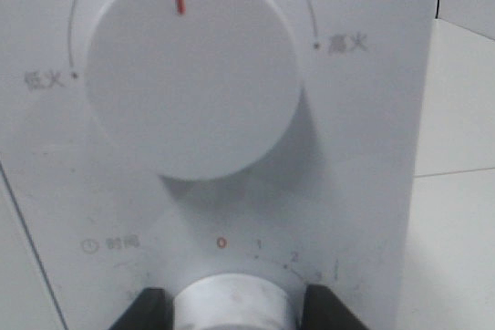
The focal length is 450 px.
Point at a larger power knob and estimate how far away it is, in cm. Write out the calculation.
Location: (191, 87)
Edge pixels: (86, 90), (299, 90)
Size in the image = 299 − 86 = 213 px
Actual size ≈ 3.7 cm
Depth = focal length × actual size / size in the image = 450 × 3.7 / 213 = 7.8 cm
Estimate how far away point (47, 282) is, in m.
0.119
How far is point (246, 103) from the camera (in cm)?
7.9
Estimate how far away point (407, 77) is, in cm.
9.6
